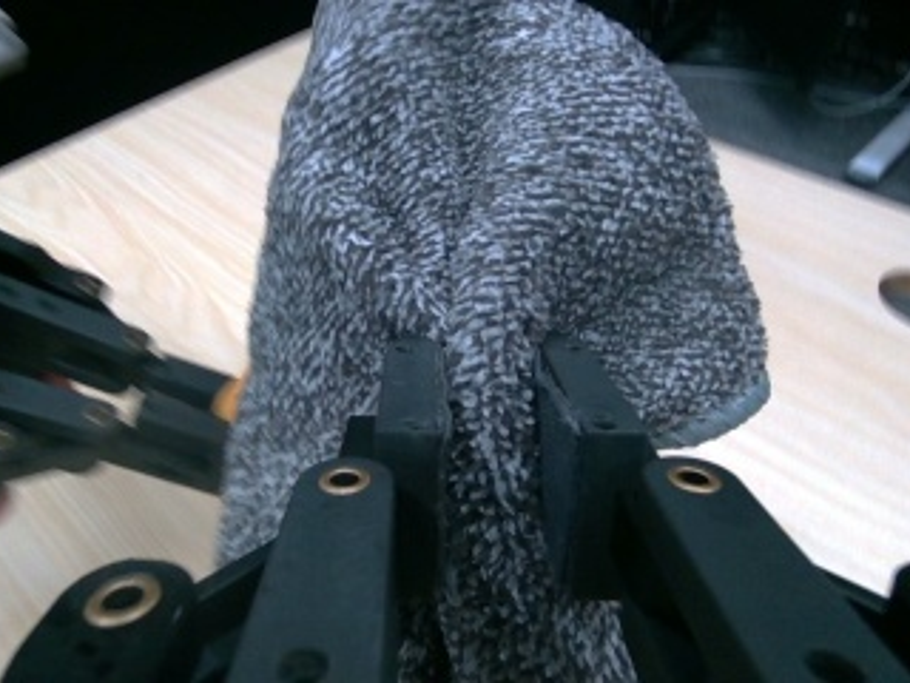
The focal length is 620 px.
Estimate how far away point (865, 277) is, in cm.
36.2
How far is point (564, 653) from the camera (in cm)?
8.5
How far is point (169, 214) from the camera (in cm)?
41.0
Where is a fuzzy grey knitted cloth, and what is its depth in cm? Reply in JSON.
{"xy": [496, 214], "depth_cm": 9.9}
